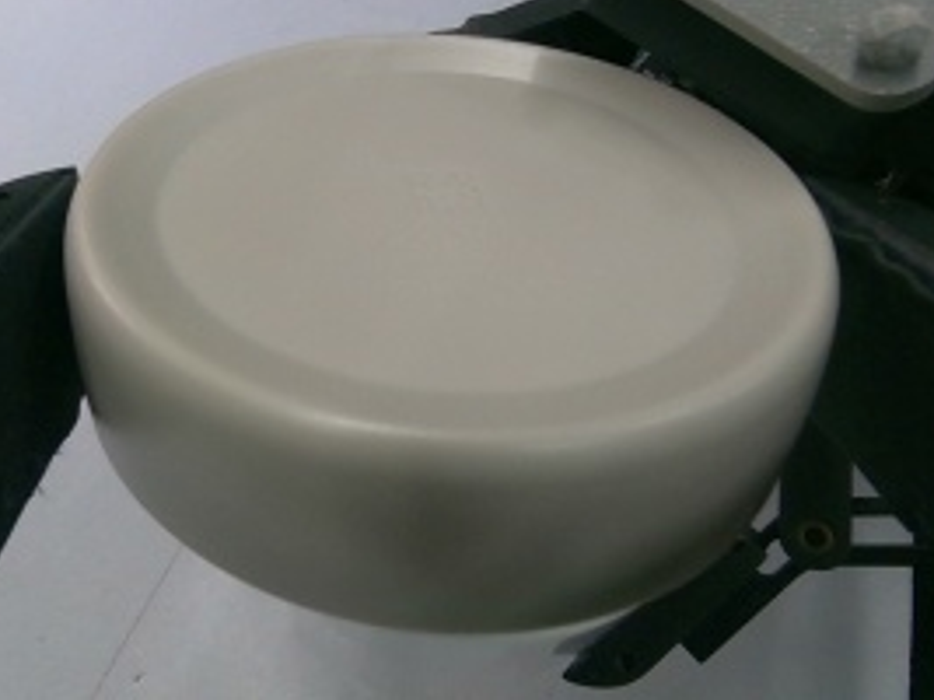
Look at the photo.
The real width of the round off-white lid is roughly 70 mm.
